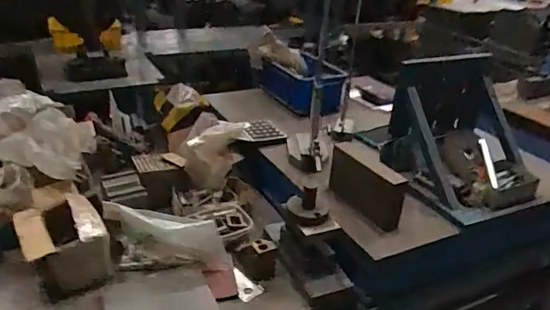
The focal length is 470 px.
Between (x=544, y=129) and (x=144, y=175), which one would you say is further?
(x=544, y=129)

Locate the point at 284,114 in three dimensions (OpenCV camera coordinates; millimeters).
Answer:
(34, -140, 1602)

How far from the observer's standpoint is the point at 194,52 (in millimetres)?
2270

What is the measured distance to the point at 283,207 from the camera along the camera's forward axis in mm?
1009

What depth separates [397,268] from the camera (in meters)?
0.960

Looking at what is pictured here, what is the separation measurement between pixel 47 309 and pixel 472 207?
3.023 feet

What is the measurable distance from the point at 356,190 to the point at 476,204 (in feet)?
0.916

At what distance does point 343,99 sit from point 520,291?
746 millimetres

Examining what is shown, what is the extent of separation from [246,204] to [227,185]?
0.067 meters

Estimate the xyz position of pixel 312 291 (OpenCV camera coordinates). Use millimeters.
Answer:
(76, 273, 937)

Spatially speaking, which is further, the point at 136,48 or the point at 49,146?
the point at 136,48

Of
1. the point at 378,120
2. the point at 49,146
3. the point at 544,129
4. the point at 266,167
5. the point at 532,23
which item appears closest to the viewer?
the point at 49,146

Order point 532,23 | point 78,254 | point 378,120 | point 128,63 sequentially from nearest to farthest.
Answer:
point 78,254 → point 378,120 → point 128,63 → point 532,23

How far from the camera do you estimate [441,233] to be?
1000mm

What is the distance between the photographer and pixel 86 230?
935 millimetres

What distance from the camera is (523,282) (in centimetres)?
124.4

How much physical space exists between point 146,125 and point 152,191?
397mm

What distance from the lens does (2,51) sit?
2.191 meters

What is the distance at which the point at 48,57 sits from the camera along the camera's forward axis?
2068mm

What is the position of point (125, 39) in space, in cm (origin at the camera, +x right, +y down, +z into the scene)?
(-76.6, -58.9, 239.9)

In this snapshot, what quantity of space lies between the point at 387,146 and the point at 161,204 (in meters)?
0.577

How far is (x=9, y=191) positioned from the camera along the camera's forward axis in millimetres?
1009
